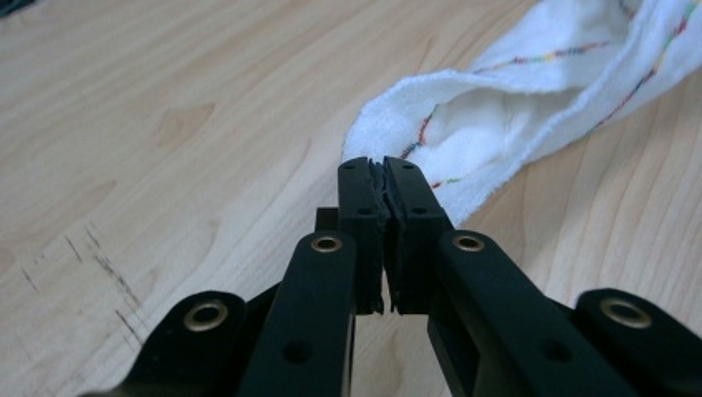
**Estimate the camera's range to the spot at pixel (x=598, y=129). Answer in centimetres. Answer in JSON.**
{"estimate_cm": 19.2}

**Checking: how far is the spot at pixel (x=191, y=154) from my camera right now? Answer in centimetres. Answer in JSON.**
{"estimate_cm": 19.1}

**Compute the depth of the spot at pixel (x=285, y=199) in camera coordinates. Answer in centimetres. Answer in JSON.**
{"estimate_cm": 17.6}

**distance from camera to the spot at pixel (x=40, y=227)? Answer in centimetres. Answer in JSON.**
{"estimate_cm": 17.2}

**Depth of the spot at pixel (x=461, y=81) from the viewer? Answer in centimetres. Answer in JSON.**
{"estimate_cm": 16.7}

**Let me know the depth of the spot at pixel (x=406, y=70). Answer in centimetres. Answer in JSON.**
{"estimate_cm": 21.9}

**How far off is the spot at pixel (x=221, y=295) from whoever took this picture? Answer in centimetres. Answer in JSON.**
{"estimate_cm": 6.7}

